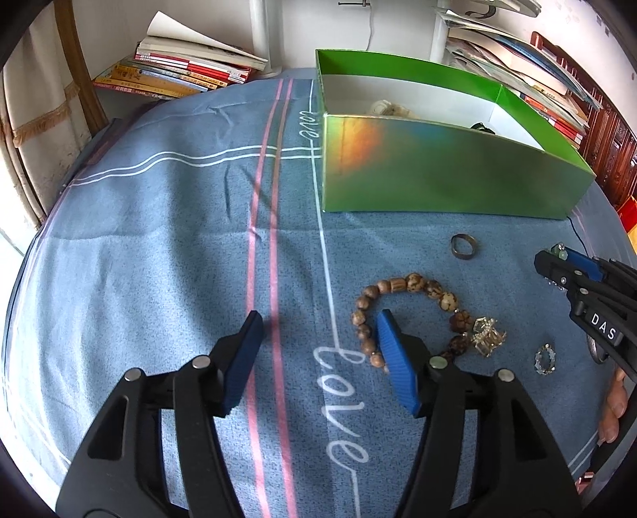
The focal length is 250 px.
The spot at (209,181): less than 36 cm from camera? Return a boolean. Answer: True
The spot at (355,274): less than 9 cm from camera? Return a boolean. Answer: False
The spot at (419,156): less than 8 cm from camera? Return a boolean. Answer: False
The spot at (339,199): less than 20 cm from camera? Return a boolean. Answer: True
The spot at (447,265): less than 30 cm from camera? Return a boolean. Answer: True
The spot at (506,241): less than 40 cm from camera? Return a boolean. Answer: True
